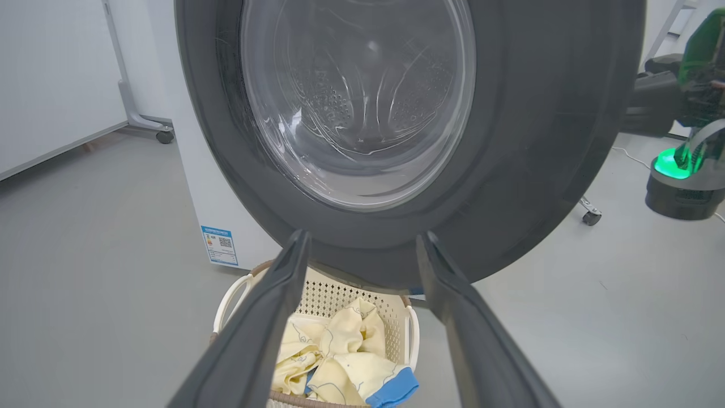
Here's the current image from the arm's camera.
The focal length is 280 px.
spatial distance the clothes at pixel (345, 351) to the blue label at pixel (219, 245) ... 35.5 cm
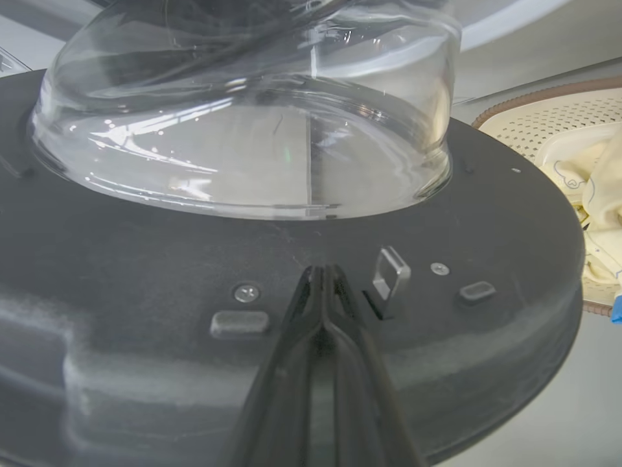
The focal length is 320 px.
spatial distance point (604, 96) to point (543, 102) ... 6.8 cm
